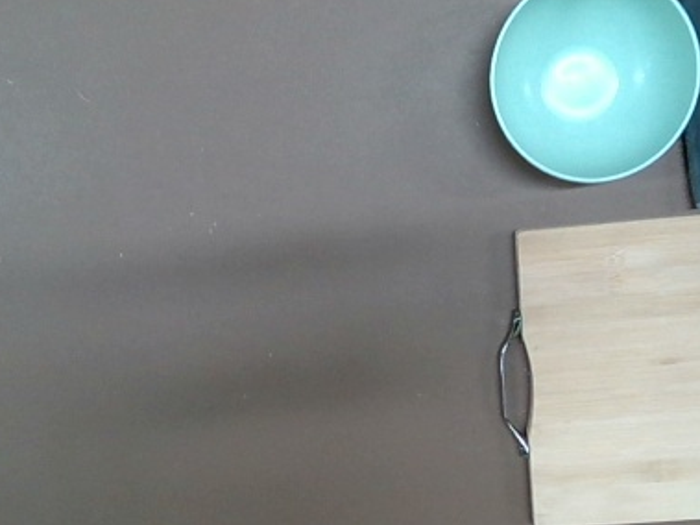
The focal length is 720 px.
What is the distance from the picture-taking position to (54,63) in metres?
0.542

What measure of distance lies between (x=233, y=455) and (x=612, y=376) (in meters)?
0.302

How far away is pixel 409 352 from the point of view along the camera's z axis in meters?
0.544

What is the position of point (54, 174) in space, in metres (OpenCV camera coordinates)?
(-0.221, -0.066, 0.555)

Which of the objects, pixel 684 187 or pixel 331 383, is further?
pixel 331 383

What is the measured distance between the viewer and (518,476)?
0.548 m

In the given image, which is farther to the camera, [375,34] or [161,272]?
[161,272]

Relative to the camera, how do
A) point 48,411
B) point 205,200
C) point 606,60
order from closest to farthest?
point 606,60 < point 205,200 < point 48,411

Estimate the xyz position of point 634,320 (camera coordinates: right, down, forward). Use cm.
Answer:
(20.8, 4.2, 50.7)

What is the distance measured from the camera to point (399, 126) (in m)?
0.519

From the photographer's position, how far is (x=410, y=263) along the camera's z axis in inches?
20.99

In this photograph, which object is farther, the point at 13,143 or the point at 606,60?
the point at 13,143

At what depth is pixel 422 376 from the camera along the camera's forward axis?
1.790 feet

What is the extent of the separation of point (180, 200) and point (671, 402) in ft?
1.301

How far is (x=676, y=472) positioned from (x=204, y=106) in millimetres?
447

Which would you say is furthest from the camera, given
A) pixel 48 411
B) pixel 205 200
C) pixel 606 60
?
pixel 48 411

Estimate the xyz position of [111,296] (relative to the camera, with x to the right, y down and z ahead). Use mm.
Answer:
(-183, 27, 565)

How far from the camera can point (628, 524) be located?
540 millimetres

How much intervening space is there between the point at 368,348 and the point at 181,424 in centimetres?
16.4

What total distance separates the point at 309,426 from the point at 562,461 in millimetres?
198

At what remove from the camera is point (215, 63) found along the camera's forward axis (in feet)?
1.729

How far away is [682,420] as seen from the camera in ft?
1.687

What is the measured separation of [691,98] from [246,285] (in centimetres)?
33.7
